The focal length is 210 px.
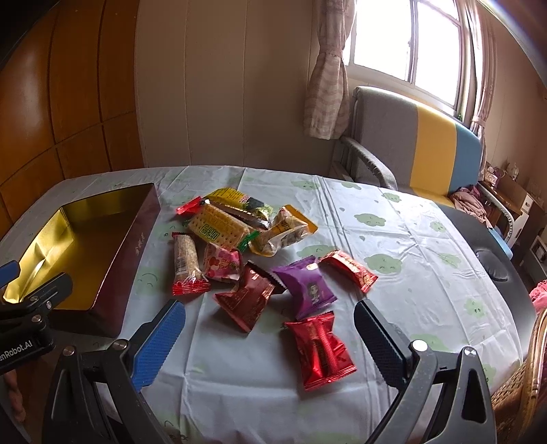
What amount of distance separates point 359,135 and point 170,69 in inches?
48.74

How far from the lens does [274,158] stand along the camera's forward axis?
1.32 meters

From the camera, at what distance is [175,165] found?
4.475 ft

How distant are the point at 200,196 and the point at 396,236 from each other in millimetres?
366

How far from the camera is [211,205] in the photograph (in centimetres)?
29.1

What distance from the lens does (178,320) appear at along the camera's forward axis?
0.10 meters

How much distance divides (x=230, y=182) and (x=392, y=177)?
1.874ft

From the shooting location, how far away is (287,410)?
5.08 inches

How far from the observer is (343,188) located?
458 mm

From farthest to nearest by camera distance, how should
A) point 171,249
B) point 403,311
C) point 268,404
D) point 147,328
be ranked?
point 171,249 → point 403,311 → point 268,404 → point 147,328

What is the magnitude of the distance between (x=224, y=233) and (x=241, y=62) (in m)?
1.24

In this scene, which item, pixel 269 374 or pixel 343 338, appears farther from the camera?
pixel 343 338

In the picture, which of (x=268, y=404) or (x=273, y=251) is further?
(x=273, y=251)

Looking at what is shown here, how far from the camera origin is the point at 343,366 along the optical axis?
0.15 meters

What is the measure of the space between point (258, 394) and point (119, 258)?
0.20 meters

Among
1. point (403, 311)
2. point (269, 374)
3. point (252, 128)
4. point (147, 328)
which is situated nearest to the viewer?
point (147, 328)

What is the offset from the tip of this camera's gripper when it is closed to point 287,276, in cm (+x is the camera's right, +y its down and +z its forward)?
(1.8, 0.3, 8.2)

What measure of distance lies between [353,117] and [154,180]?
1038mm

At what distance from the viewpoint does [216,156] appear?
52.09 inches

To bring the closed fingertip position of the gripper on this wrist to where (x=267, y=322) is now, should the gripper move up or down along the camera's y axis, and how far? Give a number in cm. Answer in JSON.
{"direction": "down", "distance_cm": 4.9}

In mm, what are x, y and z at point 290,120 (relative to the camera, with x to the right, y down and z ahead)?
(130, -729, 1148)

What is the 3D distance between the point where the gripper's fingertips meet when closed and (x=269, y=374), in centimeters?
8.8

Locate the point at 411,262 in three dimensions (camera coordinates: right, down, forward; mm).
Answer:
(231, 39, 284)

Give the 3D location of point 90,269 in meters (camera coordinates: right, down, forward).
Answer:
(-0.262, 0.047, 0.222)

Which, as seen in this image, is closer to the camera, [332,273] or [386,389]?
[386,389]

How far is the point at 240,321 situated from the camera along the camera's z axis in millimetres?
189

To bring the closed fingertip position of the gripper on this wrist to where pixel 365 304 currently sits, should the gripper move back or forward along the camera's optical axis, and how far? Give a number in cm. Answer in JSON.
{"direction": "back", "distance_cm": 3.7}
